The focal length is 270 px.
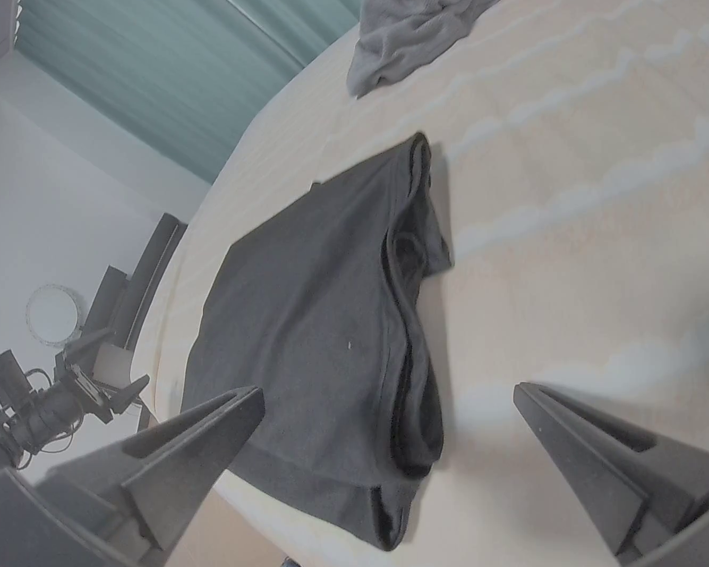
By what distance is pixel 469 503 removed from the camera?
0.08 m

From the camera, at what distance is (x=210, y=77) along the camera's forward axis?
4.619 ft

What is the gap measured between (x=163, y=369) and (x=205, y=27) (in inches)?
71.51

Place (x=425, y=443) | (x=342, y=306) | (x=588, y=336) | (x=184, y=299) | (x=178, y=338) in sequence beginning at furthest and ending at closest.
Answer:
(x=184, y=299) → (x=178, y=338) → (x=342, y=306) → (x=425, y=443) → (x=588, y=336)

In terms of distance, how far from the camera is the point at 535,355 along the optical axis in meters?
0.09

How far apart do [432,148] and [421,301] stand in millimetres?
114

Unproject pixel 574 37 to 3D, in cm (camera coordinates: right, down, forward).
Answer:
(16.1, -18.1, 11.6)

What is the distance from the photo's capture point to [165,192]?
7.028 feet

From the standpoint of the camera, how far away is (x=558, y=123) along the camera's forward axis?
111 mm

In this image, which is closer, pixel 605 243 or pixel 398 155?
pixel 605 243

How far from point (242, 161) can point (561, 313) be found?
0.90 meters

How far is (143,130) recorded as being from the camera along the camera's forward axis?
1.86 m

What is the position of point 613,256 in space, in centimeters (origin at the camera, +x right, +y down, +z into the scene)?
(9.8, -0.8, 7.8)

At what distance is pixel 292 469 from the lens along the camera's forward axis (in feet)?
0.46

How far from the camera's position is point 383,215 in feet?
0.51

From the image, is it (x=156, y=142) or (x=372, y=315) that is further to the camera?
(x=156, y=142)

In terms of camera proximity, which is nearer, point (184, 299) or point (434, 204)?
point (434, 204)

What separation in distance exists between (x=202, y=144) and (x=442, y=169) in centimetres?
248.2

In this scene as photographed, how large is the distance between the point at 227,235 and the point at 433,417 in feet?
1.56

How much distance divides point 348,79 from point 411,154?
10.79 inches

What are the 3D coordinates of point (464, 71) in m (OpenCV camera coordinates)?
(0.095, -0.186, 0.188)

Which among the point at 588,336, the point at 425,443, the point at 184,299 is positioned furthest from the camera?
the point at 184,299

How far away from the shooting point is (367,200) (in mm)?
164
